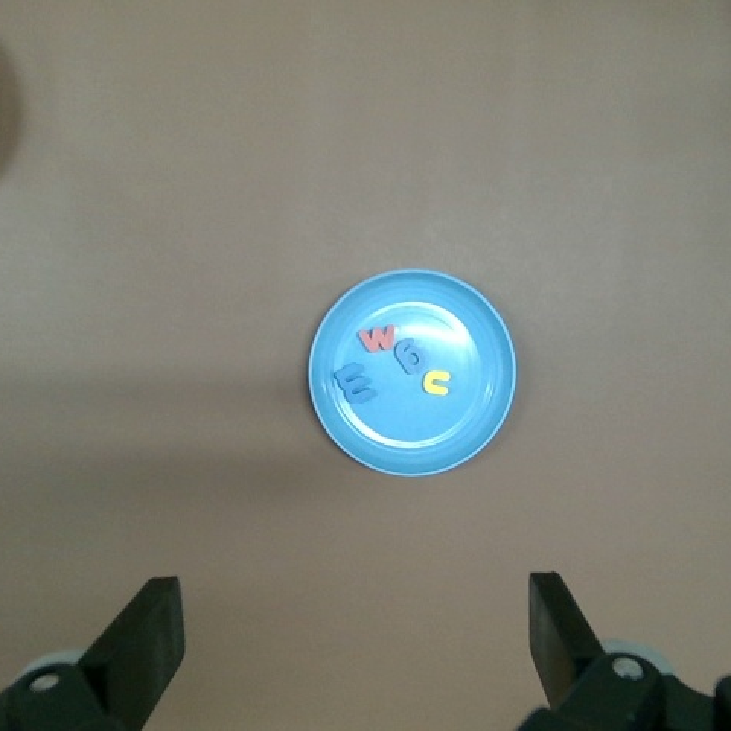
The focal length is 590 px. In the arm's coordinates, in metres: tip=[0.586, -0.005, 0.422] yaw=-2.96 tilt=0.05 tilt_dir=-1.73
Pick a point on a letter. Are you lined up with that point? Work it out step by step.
Letter: at (431, 387)
Spot straight below the gripper: (374, 400)
Error right in the picture ≈ 0.057 m
Error up in the picture ≈ 0.012 m
Picture right, in the arm's axes = (cos(yaw), sin(yaw)) = (cos(-2.96), sin(-2.96)) = (-0.984, -0.181)
Picture up, in the arm's axes = (-sin(yaw), cos(yaw)) = (0.181, -0.984)
Move = error right × picture right + error up × picture up = 0.057 × (-0.984, -0.181) + 0.012 × (0.181, -0.984) = (-0.054, -0.022) m
Goal = tip + move = (0.586, -0.005) + (-0.054, -0.022) = (0.532, -0.027) m
Length of the move = √((-0.054)² + (-0.022)²) = 0.058 m
Lined up (within 0.02 m)? 0.058 ≥ 0.02, so no
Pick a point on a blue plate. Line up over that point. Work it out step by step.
Blue plate: at (411, 364)
Spot straight below the gripper: (374, 400)
Error right in the picture ≈ 0.038 m
Error up in the picture ≈ 0.035 m
Picture right, in the arm's axes = (cos(yaw), sin(yaw)) = (cos(-2.96), sin(-2.96)) = (-0.984, -0.181)
Picture up, in the arm's axes = (-sin(yaw), cos(yaw)) = (0.181, -0.984)
Move = error right × picture right + error up × picture up = 0.038 × (-0.984, -0.181) + 0.035 × (0.181, -0.984) = (-0.031, -0.041) m
Goal = tip + move = (0.586, -0.005) + (-0.031, -0.041) = (0.555, -0.046) m
Length of the move = √((-0.031)² + (-0.041)²) = 0.051 m
Lined up already (within 0.02 m)? 0.051 ≥ 0.02, so no
